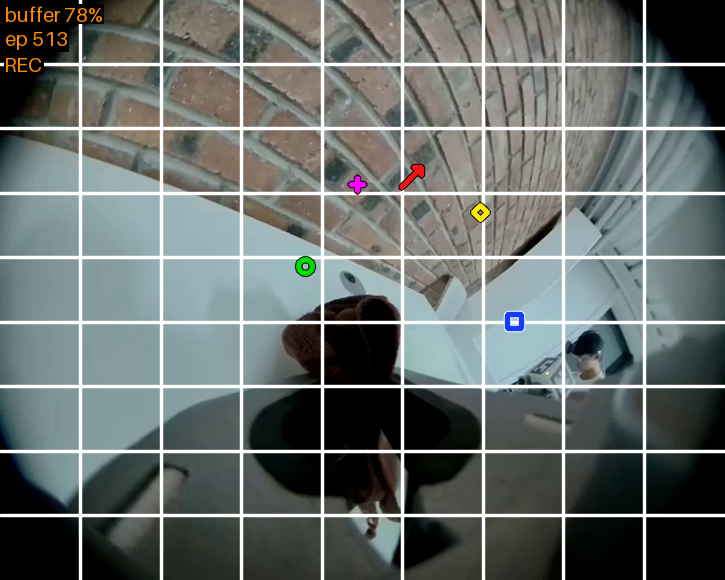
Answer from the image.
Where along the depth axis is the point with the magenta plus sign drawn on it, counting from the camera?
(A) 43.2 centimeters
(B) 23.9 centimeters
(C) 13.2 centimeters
B
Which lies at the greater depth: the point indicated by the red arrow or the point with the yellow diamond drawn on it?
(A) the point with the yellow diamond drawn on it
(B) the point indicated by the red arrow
A
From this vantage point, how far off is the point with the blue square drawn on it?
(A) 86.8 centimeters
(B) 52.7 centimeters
A
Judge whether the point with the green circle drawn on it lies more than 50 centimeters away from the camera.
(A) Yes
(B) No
B
